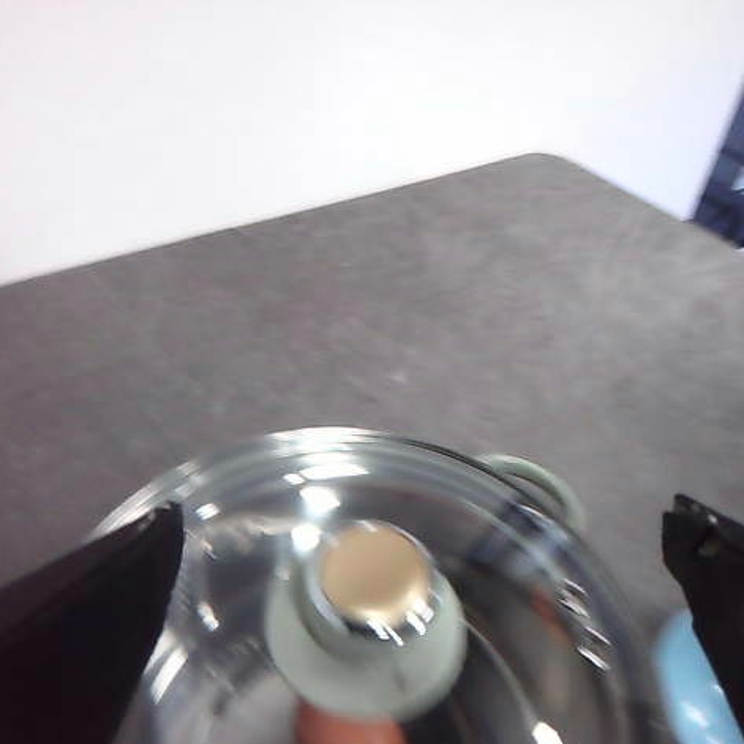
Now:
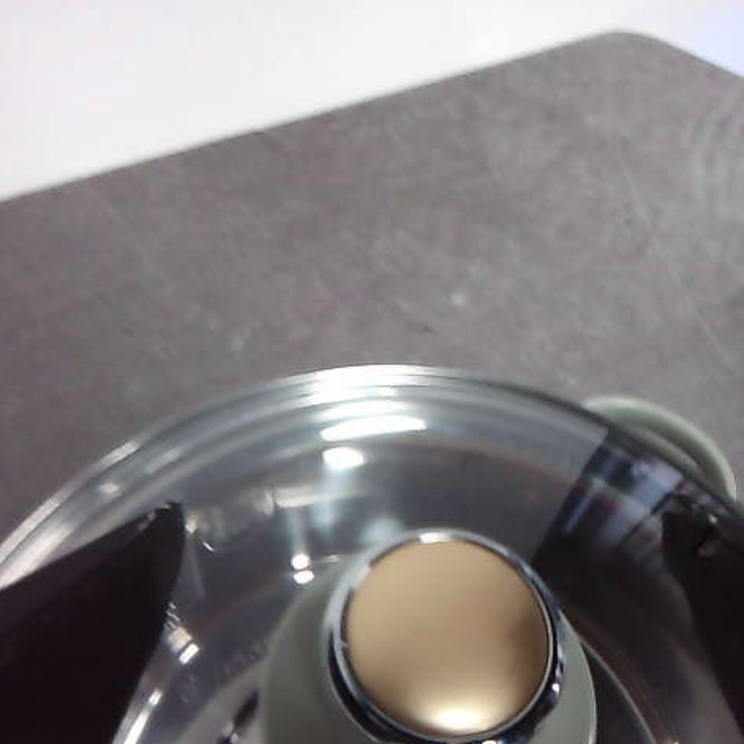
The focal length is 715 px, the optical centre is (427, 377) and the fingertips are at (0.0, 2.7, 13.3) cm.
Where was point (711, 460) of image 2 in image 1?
[568, 503]
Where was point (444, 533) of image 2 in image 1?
[375, 525]
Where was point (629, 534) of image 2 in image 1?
[512, 556]
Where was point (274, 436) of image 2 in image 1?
[262, 478]
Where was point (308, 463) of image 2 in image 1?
[285, 498]
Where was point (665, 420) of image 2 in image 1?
[540, 474]
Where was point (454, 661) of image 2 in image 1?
[376, 588]
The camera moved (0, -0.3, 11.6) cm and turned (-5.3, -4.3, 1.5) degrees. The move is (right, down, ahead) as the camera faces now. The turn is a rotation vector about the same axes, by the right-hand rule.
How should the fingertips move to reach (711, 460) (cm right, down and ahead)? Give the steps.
In image 1: (568, 503)
Lens distortion: small
With the camera's turn undone = (568, 503) rotated by (5.3, 4.3, -1.5) degrees = (625, 433)
Shift in x = 625 - 711 = -86 px
Pixels from centre = 625 - 427 = 198 px
Depth = (focal length * move right - pixels from centre * move ahead) / shift = (715 * 0 - 198 * 11.6) / (-86) = (0 - 2296.8) / (-86) = -2296.8 / (-86) = 26.7 cm
Right of the camera = (x - centre x) * depth / focal length = (711 - 427) * 26.7 / 715 = 10.6 cm
Down from the camera = (y - centre y) * depth / focal length = (460 - 377) * 26.7 / 715 = 3.1 cm
From the fingertips = (right, down, depth) - fingertips = (10.6, 3.1, 26.7) - (0.0, 2.7, 13.3) = (10.6, 0.4, 13.4) cm
If I closed now, would that point be between the fingertips? no
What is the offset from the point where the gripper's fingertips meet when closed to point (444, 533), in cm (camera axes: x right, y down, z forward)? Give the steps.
In image 1: (375, 525)
Lens distortion: small
With the camera's turn undone = (375, 525) rotated by (5.3, 4.3, -1.5) degrees = (432, 457)
Shift in y = 457 - 533 = -76 px
Pixels from centre = 457 - 377 = 80 px
Depth = (focal length * move down - pixels from centre * move ahead) / shift = (715 * (-0.3) - 80 * 11.6) / (-76) = (-214.5 - 928) / (-76) = -1142.5 / (-76) = 15.0 cm
Right of the camera = (x - centre x) * depth / focal length = (444 - 427) * 15.0 / 715 = 0.4 cm
Down from the camera = (y - centre y) * depth / focal length = (533 - 377) * 15.0 / 715 = 3.3 cm
From the fingertips = (right, down, depth) - fingertips = (0.4, 3.3, 15.0) - (0.0, 2.7, 13.3) = (0.4, 0.6, 1.7) cm
If I closed now, would that point be between the fingertips? maybe
